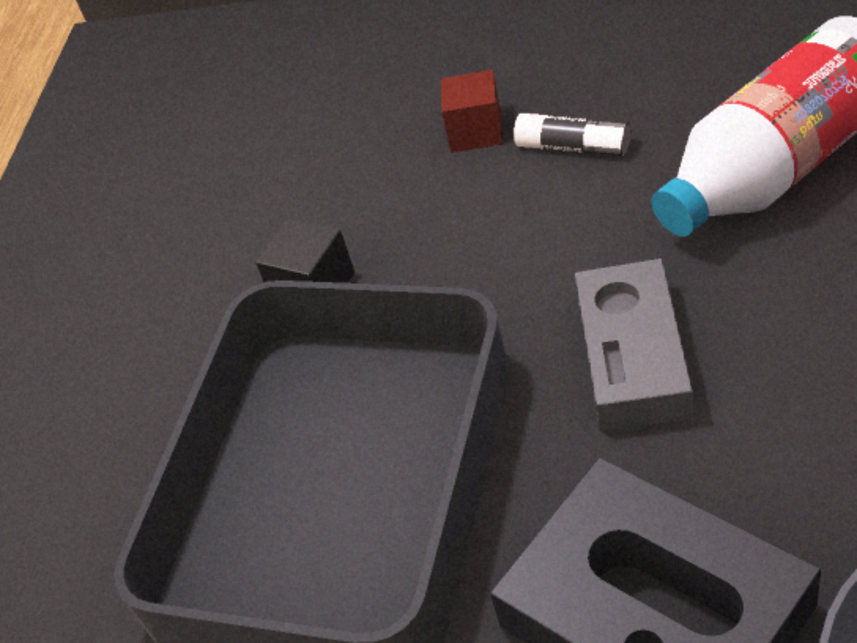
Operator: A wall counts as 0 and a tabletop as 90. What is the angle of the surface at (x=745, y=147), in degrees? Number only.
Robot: 49
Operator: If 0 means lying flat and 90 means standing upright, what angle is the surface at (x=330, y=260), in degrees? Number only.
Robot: 89
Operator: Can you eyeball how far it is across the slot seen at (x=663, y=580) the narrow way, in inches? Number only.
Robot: 1
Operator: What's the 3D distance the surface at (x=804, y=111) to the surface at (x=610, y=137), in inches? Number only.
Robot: 5
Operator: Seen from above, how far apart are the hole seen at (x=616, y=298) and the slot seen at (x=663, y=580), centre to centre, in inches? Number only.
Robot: 7
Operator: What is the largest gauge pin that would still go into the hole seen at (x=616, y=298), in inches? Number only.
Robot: 1
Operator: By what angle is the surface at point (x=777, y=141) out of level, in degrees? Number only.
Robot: 46
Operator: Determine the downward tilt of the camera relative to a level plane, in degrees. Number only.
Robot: 47
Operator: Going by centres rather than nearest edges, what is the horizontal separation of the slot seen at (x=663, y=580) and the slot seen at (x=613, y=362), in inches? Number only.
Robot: 5
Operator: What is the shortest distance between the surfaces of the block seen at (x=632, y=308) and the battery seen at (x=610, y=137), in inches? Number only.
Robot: 4
